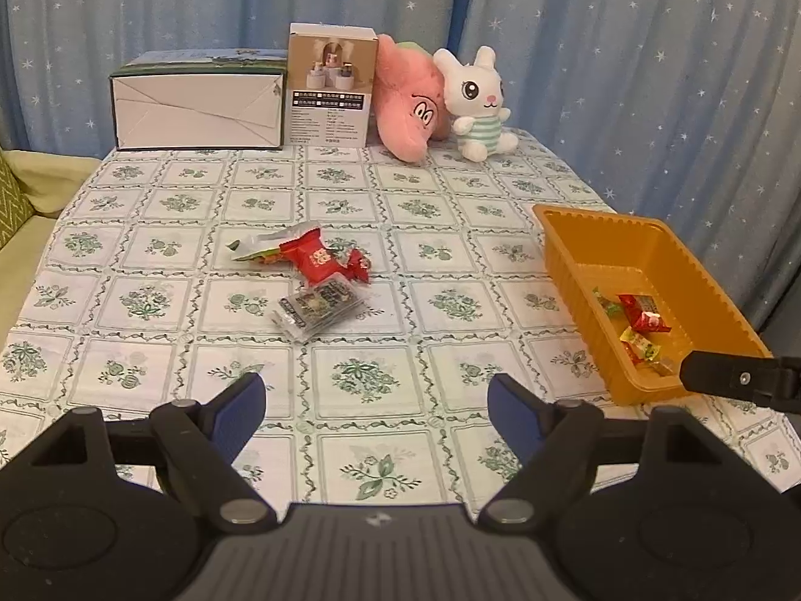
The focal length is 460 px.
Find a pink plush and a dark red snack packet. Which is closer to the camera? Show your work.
Pink plush: pixel (408, 83), depth ≈ 68.1 cm
Dark red snack packet: pixel (641, 312), depth ≈ 42.2 cm
Compare the depths: 42.2 < 68.1
Closer: dark red snack packet
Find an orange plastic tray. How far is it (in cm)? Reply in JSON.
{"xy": [618, 254], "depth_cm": 52.9}
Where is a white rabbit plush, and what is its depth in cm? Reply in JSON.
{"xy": [472, 89], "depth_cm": 66.0}
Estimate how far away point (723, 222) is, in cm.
101.1
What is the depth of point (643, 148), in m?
0.93
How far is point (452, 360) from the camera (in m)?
0.39
